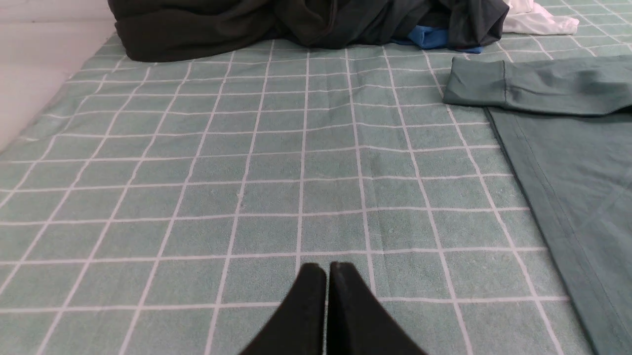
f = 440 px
How far away does the spot at pixel (117, 277) sit from the point where this was shot (millimeters)? Answer in JSON.
Answer:
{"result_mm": 294}
Could you estimate how much farther the spot at pixel (48, 71) is from the camera than the spot at pixel (452, 173) (millimeters)? Answer in JSON.
Answer:
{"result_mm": 228}
Camera-wise, the spot at pixel (396, 67) or the spot at pixel (257, 206), which is closer? Answer in JSON.
Answer:
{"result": "spot at pixel (257, 206)"}
Which is farther from the spot the photo was taken from, the spot at pixel (546, 51) or the spot at pixel (227, 223)? Answer in JSON.
Answer:
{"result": "spot at pixel (546, 51)"}
How far is the spot at pixel (117, 277) to the spot at pixel (257, 206) (millimeters)? Answer in JSON.
Answer:
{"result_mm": 107}
